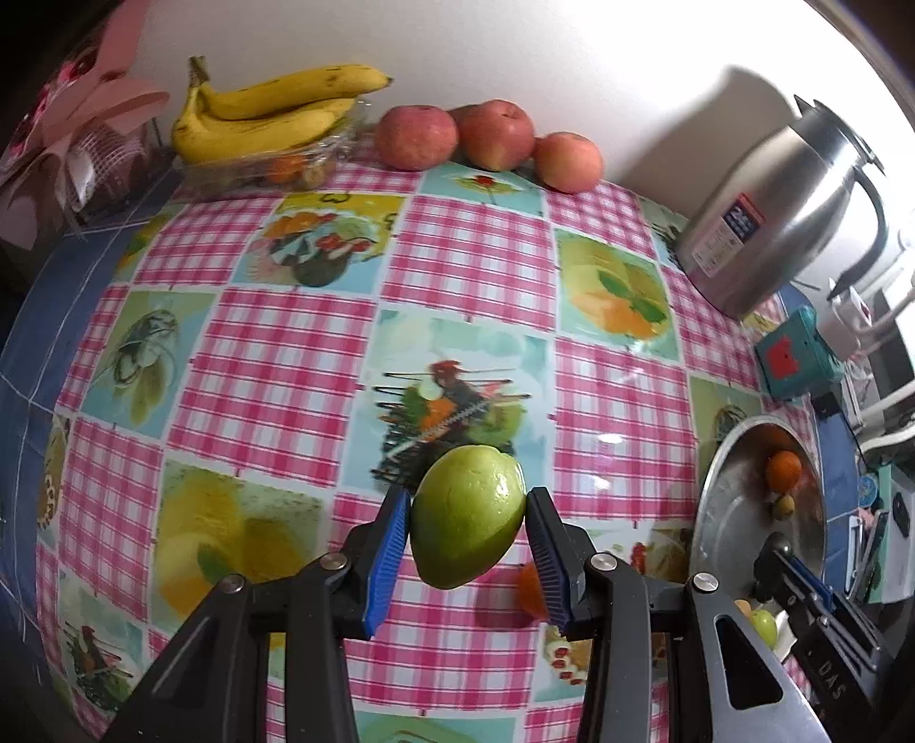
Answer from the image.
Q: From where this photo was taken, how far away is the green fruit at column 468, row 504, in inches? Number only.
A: 4.0
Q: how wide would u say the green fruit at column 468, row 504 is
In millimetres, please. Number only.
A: 35
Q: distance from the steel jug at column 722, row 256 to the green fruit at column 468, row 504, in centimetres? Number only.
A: 34.3
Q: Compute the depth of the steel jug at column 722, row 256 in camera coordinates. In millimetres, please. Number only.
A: 254
